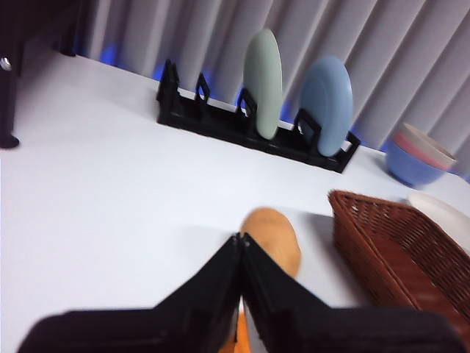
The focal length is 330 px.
**Question:** In tool terms, how much left/right and up/down until the tool tip points at the basket seen at (397,254), in m?
**Answer:** right by 0.229, down by 0.204

**Question:** How far is the potato seen at (275,240) from my fingertips, in m? Digits only.
**Answer:** 0.183

**Question:** What's the forward offset of the basket seen at (397,254) from the fingertips along the tool axis, in m? Digits only.
**Answer:** 0.303

